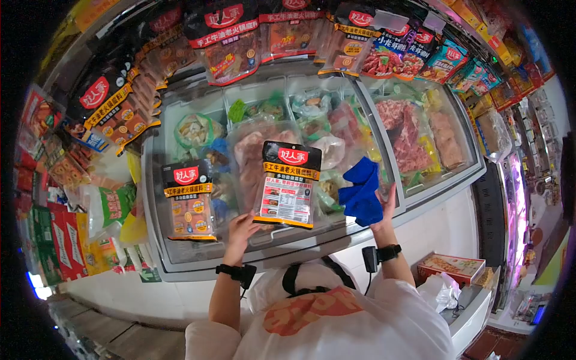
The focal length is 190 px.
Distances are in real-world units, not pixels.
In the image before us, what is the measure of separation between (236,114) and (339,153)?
0.513 meters

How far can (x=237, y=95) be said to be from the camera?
0.745m

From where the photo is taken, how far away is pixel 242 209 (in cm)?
64.4

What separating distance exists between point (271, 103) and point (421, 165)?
31.76 inches

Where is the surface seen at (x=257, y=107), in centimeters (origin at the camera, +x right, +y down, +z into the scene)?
(-17.6, -34.4, 83.6)

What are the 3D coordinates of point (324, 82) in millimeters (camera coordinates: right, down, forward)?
(148, -469, 808)

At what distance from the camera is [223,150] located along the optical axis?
706 millimetres

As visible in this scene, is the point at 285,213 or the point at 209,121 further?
the point at 209,121

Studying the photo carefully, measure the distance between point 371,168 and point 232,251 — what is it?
0.399 meters

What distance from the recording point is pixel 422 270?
1278mm

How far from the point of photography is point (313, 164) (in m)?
0.566

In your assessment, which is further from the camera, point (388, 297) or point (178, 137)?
point (178, 137)

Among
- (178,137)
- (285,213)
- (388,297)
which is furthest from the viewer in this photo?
(178,137)

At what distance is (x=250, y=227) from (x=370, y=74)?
620mm

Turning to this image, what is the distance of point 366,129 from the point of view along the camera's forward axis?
798 millimetres

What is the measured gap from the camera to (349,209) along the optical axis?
418mm

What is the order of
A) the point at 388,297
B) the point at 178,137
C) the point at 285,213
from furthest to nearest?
the point at 178,137 → the point at 285,213 → the point at 388,297

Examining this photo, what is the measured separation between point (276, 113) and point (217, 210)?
517 mm

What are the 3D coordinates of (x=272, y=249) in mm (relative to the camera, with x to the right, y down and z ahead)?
(-65, 220, 539)

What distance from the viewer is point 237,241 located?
441 mm

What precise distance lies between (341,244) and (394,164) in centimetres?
35.3

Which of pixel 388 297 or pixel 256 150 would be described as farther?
pixel 256 150

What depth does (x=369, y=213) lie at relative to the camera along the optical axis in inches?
16.33
